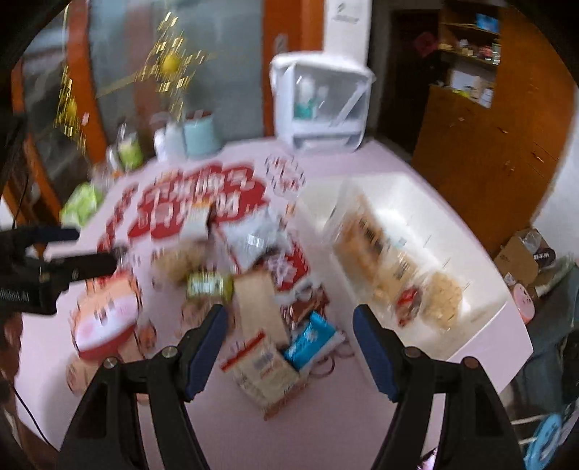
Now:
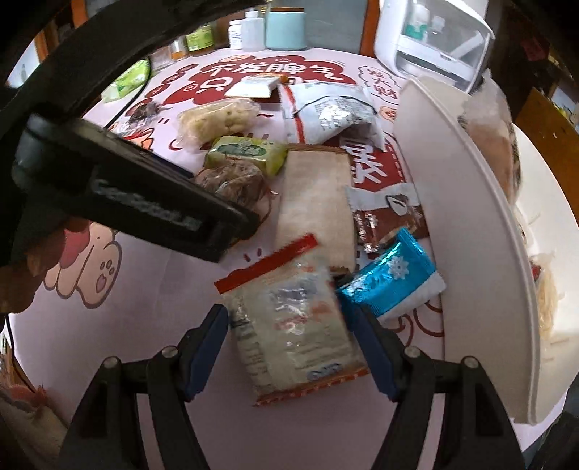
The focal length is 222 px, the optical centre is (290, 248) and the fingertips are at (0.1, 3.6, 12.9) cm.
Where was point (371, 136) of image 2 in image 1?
[280, 248]
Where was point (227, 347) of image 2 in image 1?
[241, 395]
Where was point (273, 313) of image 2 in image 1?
[257, 371]
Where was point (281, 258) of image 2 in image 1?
[250, 346]
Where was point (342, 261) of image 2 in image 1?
[281, 341]
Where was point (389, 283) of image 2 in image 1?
[309, 344]
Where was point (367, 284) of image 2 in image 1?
[298, 348]
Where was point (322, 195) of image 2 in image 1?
[260, 305]
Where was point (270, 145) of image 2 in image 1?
[221, 280]
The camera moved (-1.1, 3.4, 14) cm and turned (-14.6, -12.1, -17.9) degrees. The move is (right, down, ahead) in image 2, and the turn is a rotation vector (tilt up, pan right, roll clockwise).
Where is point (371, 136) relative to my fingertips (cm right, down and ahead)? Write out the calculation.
In image 1: (280, 248)
Lens distortion: too large to triangulate
Estimated depth: about 19.2 cm
Right of the camera: about 8.2 cm
Down from the camera: about -11.4 cm
Offset = (right, down, depth) - fingertips = (8.2, -11.4, 19.2) - (0.1, 3.6, 12.9) = (8.1, -15.0, 6.3) cm
Would the fingertips close on that exact spot? no
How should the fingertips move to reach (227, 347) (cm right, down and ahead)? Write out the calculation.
In image 1: (241, 395)
Lens distortion: too large to triangulate
Estimated depth: about 12.4 cm
Right of the camera: about -3.9 cm
Down from the camera: about 6.1 cm
Offset = (right, down, depth) - fingertips = (-3.9, 6.1, 12.4) - (0.1, 3.6, 12.9) = (-4.0, 2.5, -0.5) cm
Would the fingertips close on that exact spot? no
